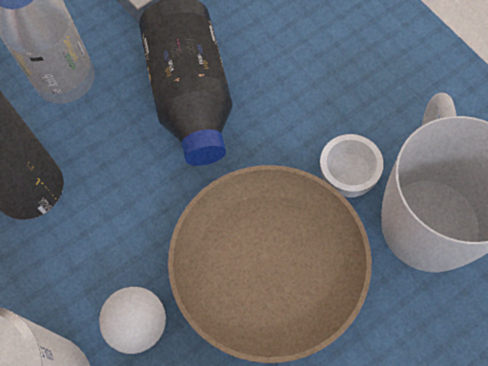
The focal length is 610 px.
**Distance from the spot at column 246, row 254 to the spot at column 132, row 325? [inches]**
3.8

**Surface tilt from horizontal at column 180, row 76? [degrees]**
10

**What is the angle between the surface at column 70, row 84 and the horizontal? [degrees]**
90

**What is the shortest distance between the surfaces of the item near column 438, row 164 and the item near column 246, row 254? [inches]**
0.6

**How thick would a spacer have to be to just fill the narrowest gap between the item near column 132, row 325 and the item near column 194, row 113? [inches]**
3.7

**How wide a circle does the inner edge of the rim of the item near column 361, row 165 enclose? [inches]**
1.4

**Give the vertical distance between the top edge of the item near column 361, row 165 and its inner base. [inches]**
0.7

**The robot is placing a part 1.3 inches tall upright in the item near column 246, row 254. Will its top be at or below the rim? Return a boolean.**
false

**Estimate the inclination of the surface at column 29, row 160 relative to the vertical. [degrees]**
0

